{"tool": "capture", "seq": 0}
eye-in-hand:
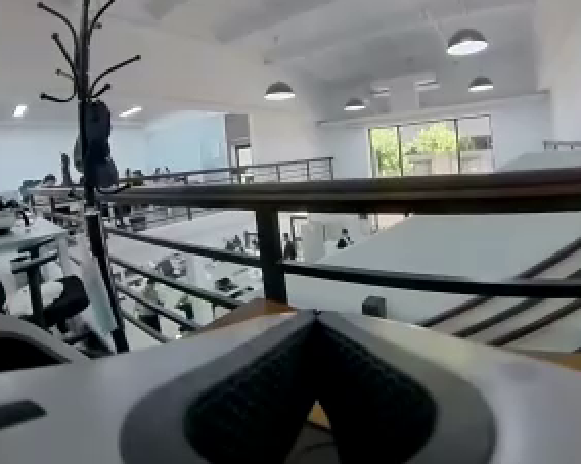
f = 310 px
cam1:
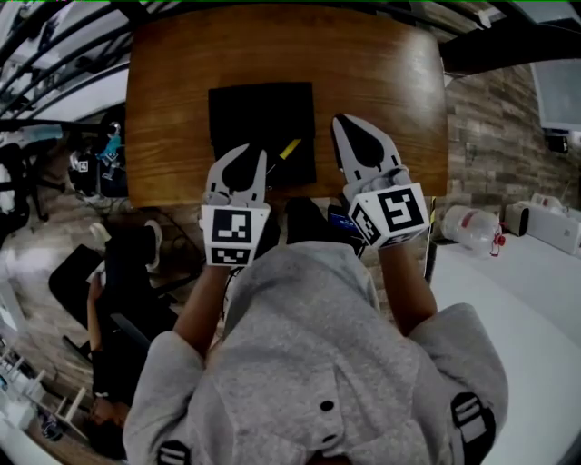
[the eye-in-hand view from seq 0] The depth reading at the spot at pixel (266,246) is 0.93 m.
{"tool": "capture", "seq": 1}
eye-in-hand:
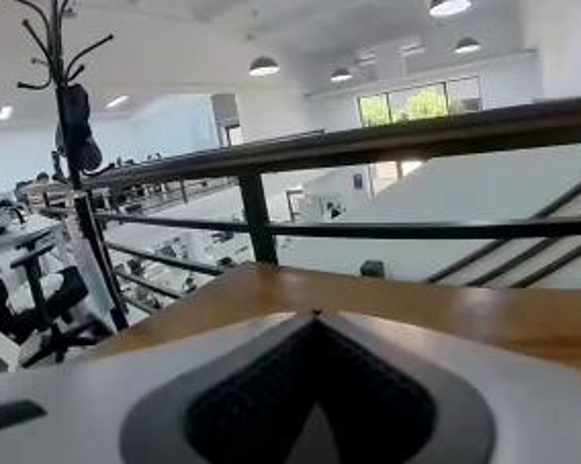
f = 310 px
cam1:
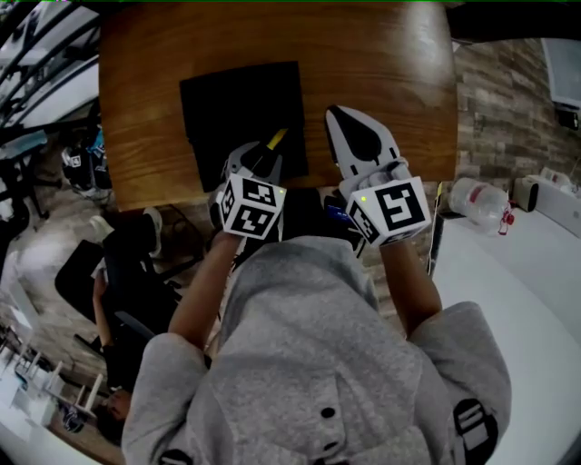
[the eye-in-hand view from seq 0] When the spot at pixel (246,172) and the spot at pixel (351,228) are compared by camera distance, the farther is the spot at pixel (351,228).
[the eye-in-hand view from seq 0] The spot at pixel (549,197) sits 0.45 m from the camera.
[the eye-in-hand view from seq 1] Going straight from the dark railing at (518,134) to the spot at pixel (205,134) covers 6.30 m.
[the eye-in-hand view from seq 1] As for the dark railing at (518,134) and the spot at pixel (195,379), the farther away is the dark railing at (518,134).
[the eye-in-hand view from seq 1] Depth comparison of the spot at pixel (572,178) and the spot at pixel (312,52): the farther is the spot at pixel (312,52).
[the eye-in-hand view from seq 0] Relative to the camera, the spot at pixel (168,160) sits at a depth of 6.00 m.
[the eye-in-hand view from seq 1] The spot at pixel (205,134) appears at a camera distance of 6.06 m.
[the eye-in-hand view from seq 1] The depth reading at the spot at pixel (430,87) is 5.44 m.
